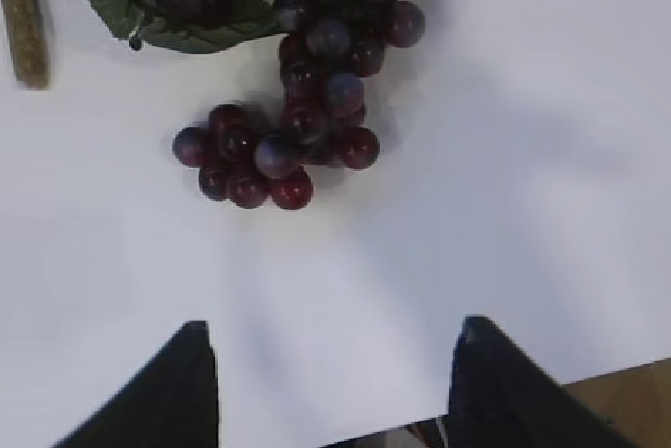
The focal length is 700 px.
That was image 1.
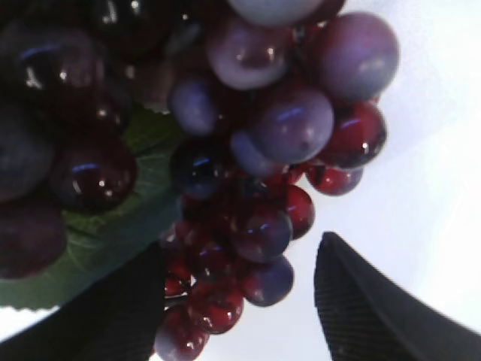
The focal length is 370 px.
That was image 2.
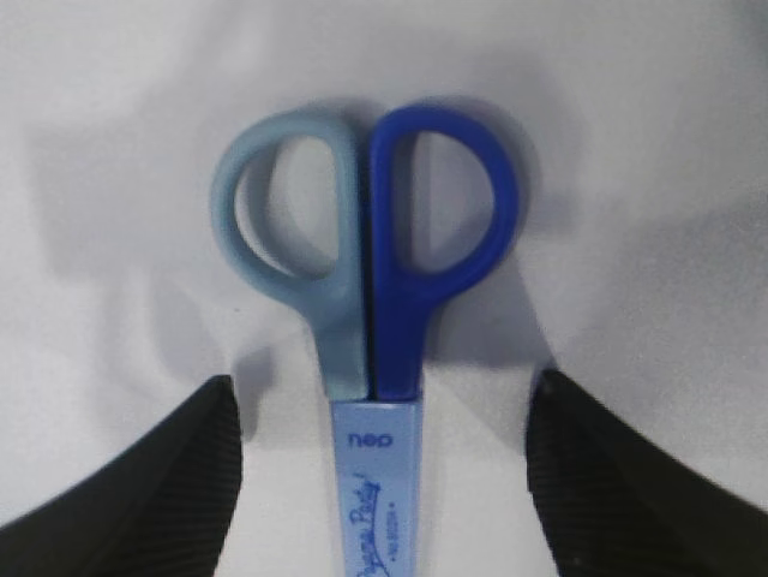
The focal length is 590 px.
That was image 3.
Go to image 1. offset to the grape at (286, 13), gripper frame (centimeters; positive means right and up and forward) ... [-1.4, 2.1, 19.5]
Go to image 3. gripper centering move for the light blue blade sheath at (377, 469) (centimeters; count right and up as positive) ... [-0.1, -1.3]
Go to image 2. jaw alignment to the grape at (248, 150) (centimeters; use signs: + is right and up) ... [0.3, 3.6]
